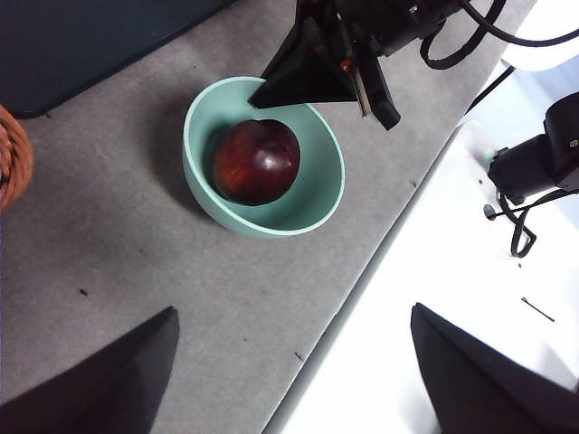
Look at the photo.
Q: Give me the range from the camera to the spot at pixel column 62, row 376. I need it in centimeters.
A: 8.4
Q: whether the spot at pixel column 518, row 302 is farther from the viewer than the spot at pixel column 267, row 381
(yes/no)
A: yes
Q: What is the range offset of the spot at pixel column 400, row 342 behind the spot at pixel column 119, row 257 in centimeters?
A: 8.6
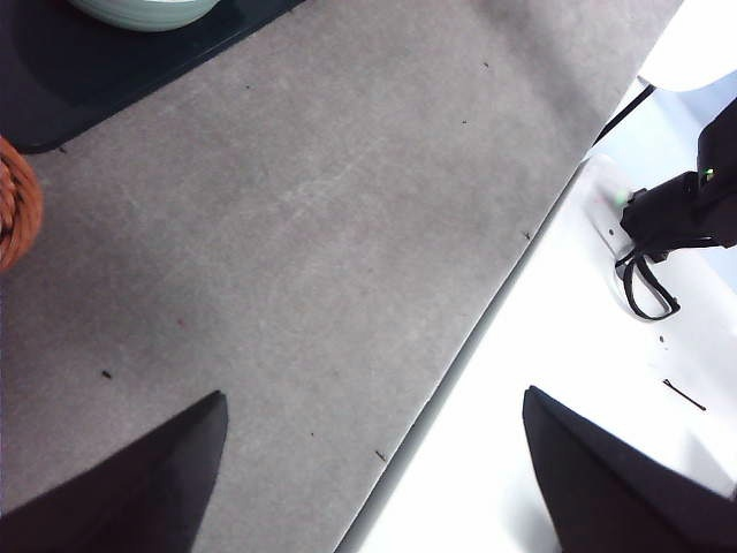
Q: Give me the range from the camera to the spot at pixel column 547, row 129. I need it in centimeters.
A: 48.2
Q: whether the spot at pixel column 12, row 326 is farther from the viewer than the spot at pixel column 220, row 98
(yes/no)
A: no
